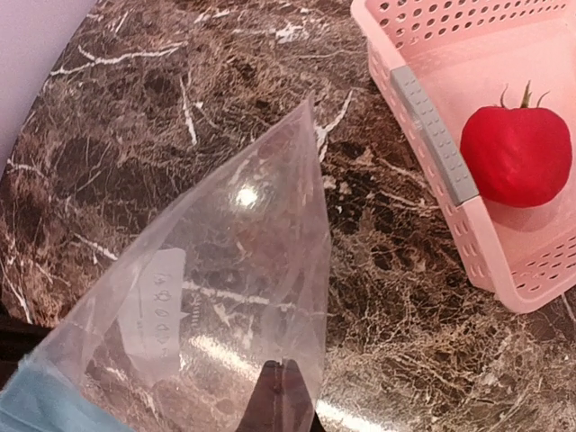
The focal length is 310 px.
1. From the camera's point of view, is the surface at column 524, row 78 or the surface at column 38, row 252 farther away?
surface at column 38, row 252
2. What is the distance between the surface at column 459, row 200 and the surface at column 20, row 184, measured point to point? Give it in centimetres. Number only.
51.4
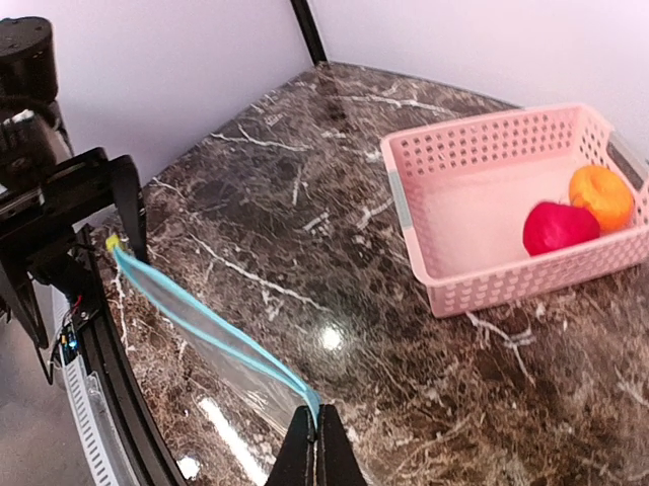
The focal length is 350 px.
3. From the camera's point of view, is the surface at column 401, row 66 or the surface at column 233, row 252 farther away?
surface at column 401, row 66
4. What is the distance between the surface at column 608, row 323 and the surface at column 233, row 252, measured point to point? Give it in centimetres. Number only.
46.3
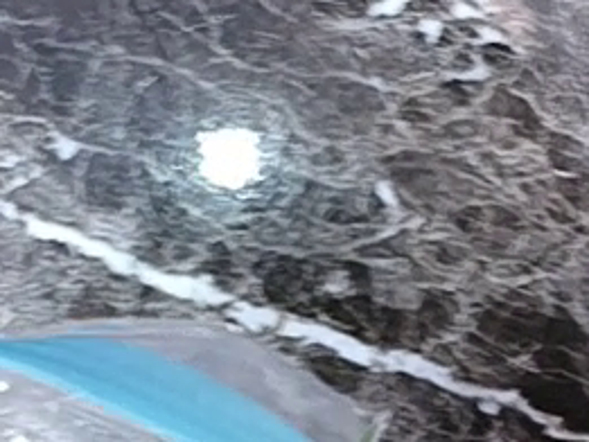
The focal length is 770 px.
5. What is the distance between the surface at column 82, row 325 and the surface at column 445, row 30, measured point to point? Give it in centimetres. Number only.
12.8
